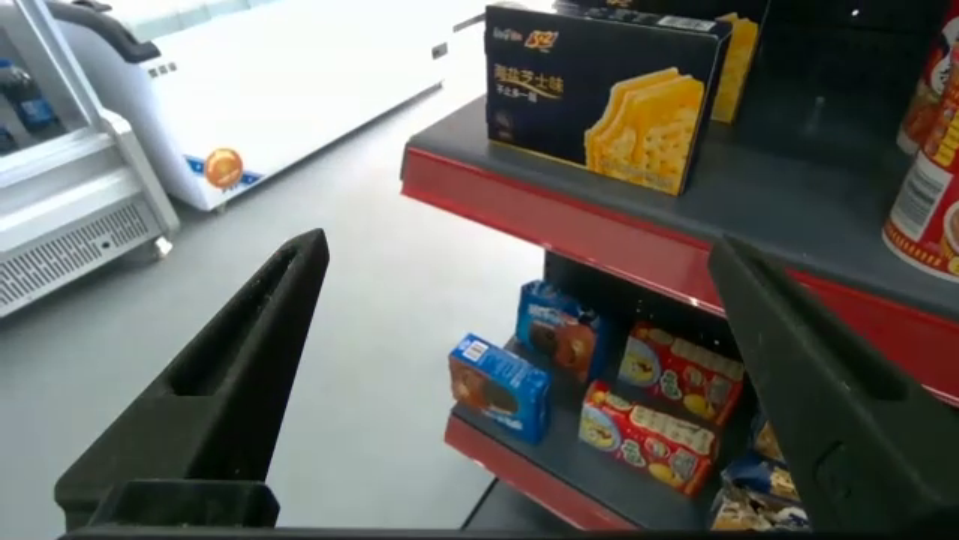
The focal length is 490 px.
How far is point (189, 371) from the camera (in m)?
0.09
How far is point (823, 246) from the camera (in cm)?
27.8
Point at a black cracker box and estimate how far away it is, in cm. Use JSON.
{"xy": [604, 72], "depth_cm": 30.4}
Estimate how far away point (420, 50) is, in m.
2.43
